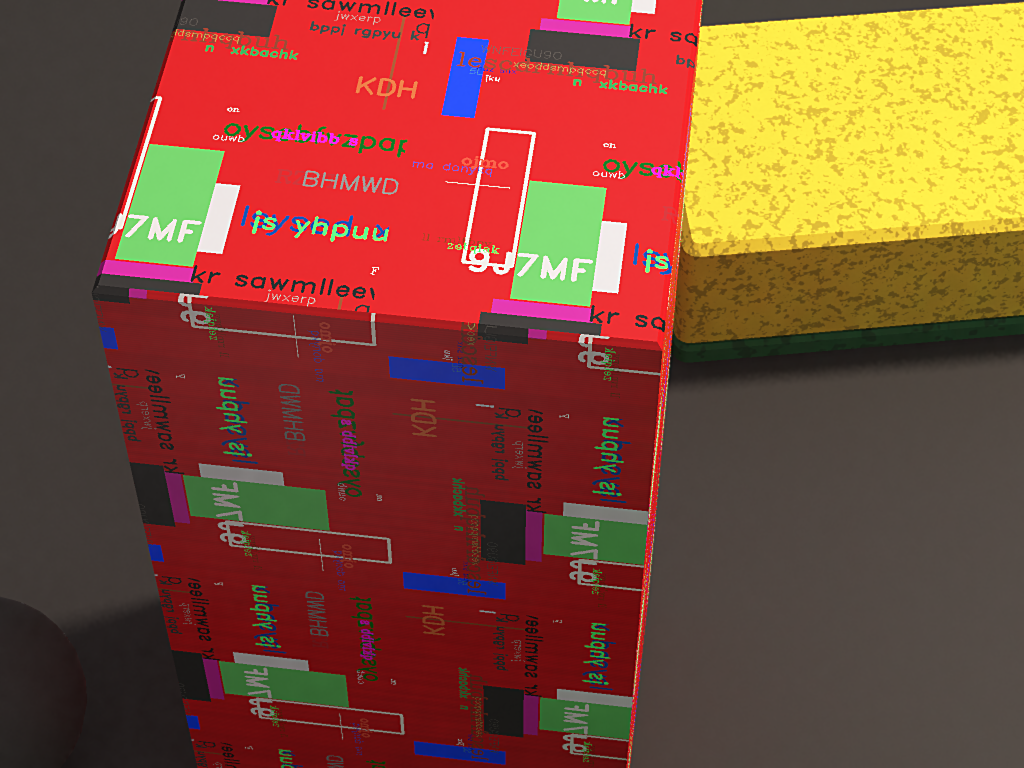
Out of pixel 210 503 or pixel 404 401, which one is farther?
pixel 210 503

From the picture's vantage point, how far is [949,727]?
1.515 ft

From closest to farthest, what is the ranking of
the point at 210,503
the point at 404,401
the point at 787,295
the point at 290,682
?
1. the point at 404,401
2. the point at 210,503
3. the point at 290,682
4. the point at 787,295

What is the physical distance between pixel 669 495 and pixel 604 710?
0.126 m

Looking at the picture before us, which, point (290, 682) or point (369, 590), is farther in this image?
point (290, 682)

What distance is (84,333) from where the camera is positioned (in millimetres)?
522

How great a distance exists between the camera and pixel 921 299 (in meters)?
0.507

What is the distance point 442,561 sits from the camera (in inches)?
13.61

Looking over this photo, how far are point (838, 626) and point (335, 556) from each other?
16.0cm

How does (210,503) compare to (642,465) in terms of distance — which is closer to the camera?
(642,465)

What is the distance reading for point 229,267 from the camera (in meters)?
0.306

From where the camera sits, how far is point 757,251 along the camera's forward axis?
48.8 centimetres

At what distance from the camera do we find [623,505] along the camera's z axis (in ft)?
1.076

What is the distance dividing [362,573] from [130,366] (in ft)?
0.180

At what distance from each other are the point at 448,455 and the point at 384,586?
0.124 feet

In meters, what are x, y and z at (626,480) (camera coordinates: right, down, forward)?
(0.016, 0.013, 0.323)

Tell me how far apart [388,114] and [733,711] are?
185 mm

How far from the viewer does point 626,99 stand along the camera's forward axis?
1.067 feet

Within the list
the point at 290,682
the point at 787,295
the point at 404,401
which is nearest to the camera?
the point at 404,401

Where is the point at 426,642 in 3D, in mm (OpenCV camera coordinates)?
(-13, 41, 365)

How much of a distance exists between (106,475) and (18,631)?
7.2 cm

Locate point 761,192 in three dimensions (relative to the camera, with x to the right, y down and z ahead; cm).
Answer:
(5.3, -4.1, 49.6)

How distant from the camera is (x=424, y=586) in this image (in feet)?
1.155
